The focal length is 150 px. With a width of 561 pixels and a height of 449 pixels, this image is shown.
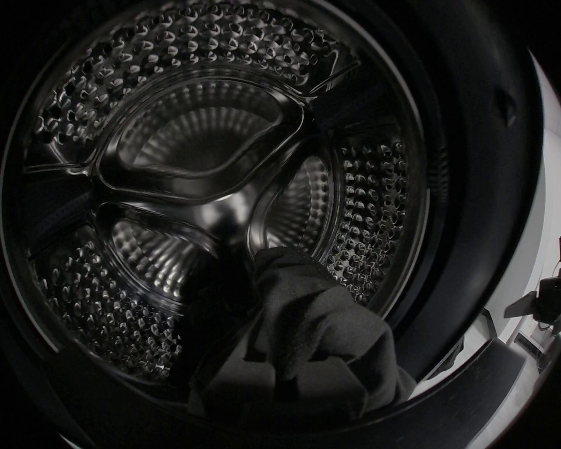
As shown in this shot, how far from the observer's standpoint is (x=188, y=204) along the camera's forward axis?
0.213 meters

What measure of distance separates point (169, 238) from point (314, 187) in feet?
1.033

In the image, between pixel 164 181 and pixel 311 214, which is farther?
pixel 311 214

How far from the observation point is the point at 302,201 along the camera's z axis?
334mm

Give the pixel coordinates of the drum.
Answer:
(192, 128)

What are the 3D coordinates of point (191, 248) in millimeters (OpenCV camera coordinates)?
(-159, 43, 248)

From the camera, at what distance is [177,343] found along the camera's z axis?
198 millimetres

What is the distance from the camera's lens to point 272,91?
223 mm

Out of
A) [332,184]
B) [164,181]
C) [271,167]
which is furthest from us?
[332,184]

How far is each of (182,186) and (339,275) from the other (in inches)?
13.55

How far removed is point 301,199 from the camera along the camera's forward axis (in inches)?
12.97

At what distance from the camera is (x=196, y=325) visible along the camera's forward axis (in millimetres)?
213

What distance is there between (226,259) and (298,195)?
0.635 ft

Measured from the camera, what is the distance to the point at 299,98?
0.238m

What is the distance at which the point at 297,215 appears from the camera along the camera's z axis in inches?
13.29

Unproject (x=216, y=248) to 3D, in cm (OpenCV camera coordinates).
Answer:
(-11.2, 4.3, 25.6)

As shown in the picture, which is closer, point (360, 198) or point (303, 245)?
point (360, 198)

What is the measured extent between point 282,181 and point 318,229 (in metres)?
0.162
